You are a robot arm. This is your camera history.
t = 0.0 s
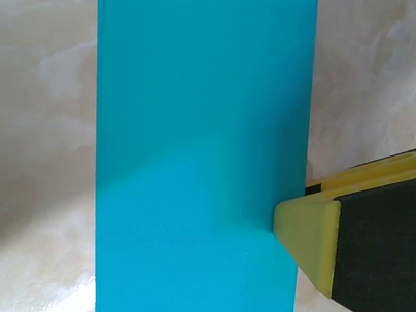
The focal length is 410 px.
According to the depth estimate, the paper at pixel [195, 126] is 15cm from the camera.
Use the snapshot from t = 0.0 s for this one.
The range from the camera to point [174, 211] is 15cm.
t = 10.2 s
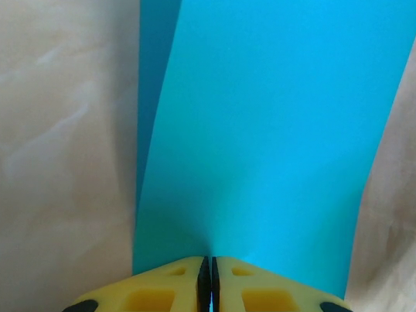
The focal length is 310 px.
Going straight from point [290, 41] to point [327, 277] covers 10cm.
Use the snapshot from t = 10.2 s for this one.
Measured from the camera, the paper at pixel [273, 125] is 10cm away.
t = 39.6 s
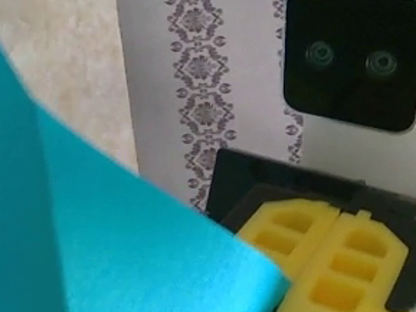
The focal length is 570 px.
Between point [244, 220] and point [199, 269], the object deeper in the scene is point [244, 220].
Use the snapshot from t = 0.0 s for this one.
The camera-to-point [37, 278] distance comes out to 12cm.
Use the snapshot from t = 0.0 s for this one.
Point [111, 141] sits 13cm from the camera.
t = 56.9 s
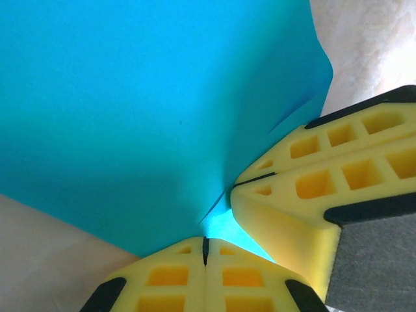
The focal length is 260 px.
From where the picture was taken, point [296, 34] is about 8cm away.
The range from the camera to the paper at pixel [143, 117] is 6cm.
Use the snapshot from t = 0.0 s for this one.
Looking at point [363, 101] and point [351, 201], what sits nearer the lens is point [351, 201].
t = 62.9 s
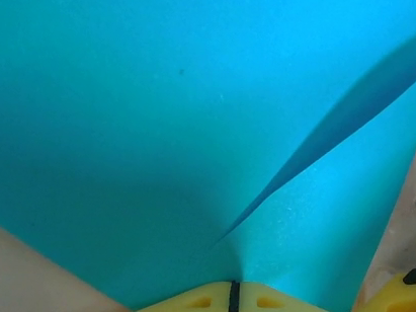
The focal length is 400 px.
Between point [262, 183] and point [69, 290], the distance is 4cm.
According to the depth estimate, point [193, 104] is 7cm from the camera.
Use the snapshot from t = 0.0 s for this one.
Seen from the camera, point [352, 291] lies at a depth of 14cm.
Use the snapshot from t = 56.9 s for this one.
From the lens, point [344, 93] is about 13cm away.
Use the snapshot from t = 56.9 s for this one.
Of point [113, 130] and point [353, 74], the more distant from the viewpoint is point [353, 74].
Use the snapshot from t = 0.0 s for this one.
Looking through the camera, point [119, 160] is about 13cm away.
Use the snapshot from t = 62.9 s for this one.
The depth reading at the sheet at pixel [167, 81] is 7cm.
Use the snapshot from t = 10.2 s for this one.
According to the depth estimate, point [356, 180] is 14cm from the camera.
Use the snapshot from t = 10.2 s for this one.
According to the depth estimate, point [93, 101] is 7cm from the camera.
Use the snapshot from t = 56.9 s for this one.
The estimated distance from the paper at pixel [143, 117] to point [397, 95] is 8cm.
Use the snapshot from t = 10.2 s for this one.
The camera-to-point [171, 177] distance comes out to 8cm.
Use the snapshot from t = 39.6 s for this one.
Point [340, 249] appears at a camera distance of 14cm.
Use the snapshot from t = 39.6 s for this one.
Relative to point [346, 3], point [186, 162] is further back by 58cm.
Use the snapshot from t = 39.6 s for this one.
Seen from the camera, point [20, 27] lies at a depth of 42cm.
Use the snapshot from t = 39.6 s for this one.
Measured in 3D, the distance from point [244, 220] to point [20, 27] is 32cm.
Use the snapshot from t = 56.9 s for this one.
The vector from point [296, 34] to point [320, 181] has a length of 5cm.
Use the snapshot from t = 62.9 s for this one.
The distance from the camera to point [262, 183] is 9cm.
